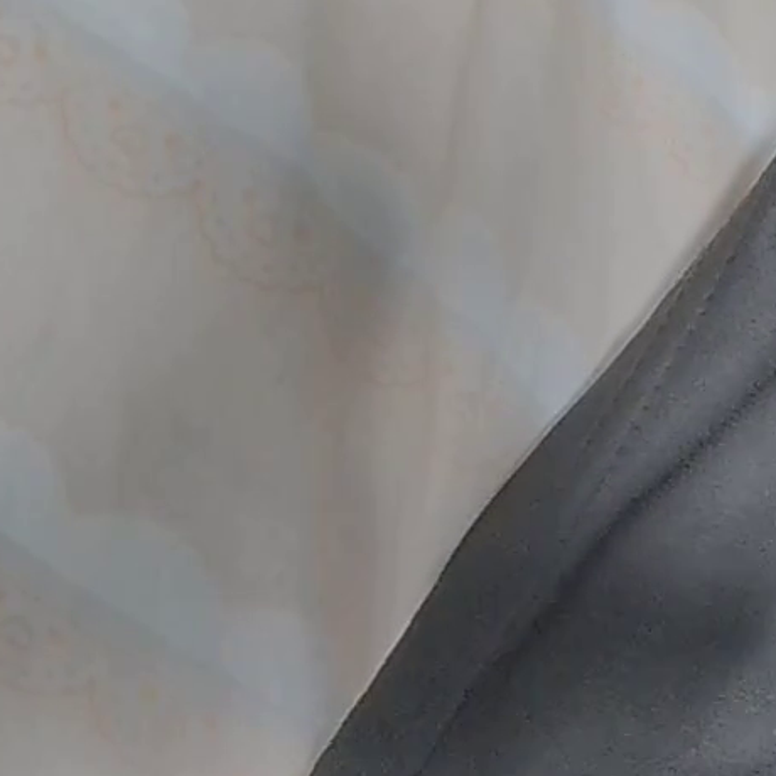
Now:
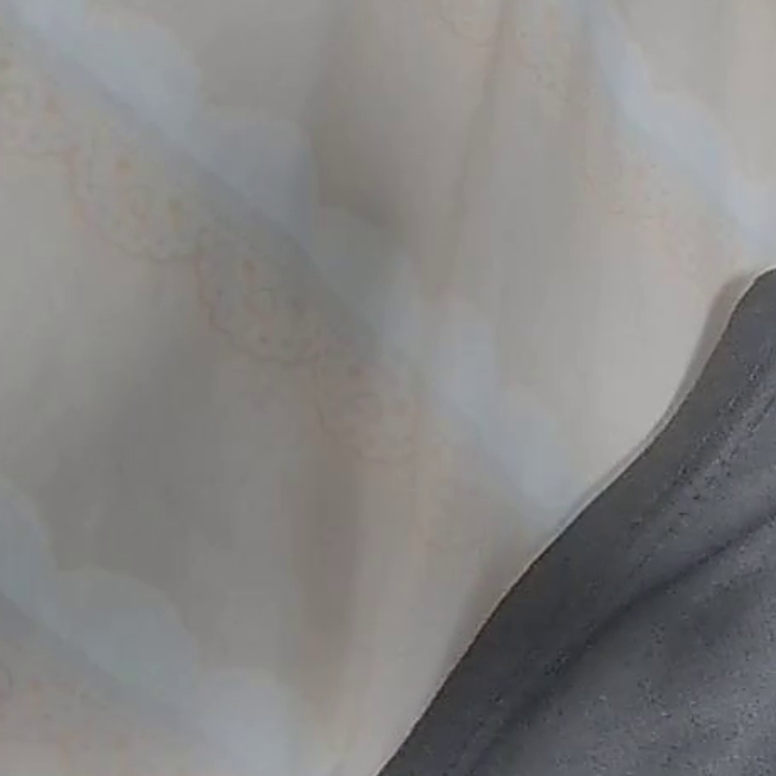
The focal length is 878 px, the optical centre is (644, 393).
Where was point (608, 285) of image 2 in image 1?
[613, 195]
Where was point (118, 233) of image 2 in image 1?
[114, 172]
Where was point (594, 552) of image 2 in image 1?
[618, 463]
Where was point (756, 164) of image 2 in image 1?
[756, 68]
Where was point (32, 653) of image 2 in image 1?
[51, 601]
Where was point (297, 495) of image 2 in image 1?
[311, 422]
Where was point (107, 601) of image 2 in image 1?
[123, 542]
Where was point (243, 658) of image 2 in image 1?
[266, 593]
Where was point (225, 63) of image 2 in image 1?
out of view
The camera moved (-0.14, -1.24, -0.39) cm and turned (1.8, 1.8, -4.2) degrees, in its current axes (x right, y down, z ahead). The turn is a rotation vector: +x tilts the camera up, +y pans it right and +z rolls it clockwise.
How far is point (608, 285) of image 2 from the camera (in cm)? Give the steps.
Match in image 1: (613, 195)
Lens distortion: small
Without the rotation = (613, 195) rotated by (-1.8, -1.8, 4.2) degrees = (599, 221)
Parallax in y = 221 - 285 = -64 px
Pixels from centre = 221 - 393 = -172 px
Depth = (focal length * move down - pixels from centre * move ahead) / parallax = (878 * (-1.24) - (-172) * (-0.39)) / (-64) = (-1088.72 - 67.08) / (-64) = -1155.8 / (-64) = 18.1 cm
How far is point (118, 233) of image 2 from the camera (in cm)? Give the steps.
Match in image 1: (114, 172)
Lens distortion: too large to triangulate
Depth by eye: about 13.5 cm
